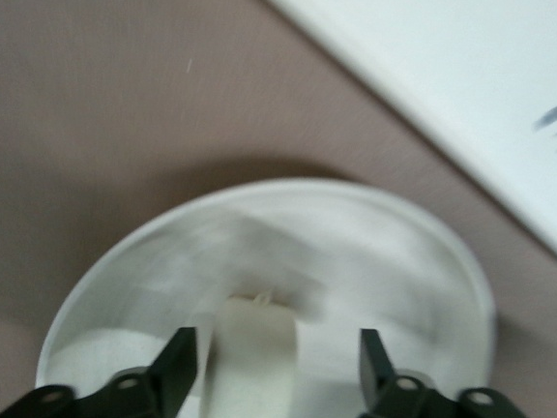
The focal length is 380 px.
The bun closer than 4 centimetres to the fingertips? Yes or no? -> Yes.
